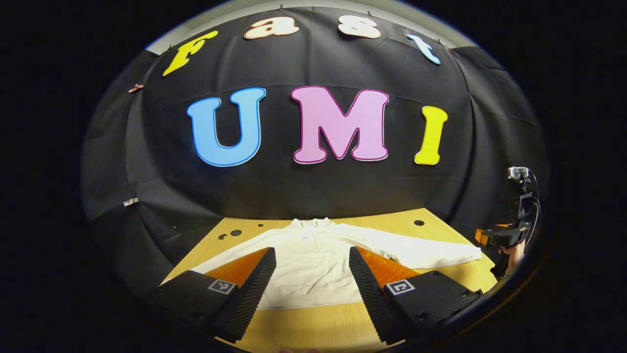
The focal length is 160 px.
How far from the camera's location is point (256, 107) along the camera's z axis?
0.461m

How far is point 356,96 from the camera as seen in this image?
454 mm

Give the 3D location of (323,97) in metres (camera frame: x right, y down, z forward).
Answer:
(0.037, -0.315, 0.456)

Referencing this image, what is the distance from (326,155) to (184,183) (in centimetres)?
68.7

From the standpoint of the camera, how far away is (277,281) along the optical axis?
361mm

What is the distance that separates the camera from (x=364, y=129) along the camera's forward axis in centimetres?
50.3

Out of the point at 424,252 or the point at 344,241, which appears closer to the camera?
the point at 424,252

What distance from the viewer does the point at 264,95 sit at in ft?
1.461

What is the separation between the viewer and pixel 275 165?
0.566m

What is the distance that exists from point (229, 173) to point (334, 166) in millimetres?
423

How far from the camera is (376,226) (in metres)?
0.607

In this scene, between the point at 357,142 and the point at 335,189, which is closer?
the point at 357,142

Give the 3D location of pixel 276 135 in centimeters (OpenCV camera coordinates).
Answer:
(-12.4, -17.8, 51.3)

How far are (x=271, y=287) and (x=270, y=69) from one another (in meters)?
0.791

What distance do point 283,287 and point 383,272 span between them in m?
0.381

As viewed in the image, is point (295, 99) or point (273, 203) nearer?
point (295, 99)

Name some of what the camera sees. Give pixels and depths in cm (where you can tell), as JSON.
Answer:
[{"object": "wall", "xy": [313, 195], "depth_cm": 63.6}, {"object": "light yellowish wooden table", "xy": [313, 324]}, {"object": "garment", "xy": [313, 260], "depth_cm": 45.9}]

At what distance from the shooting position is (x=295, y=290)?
32.2 cm
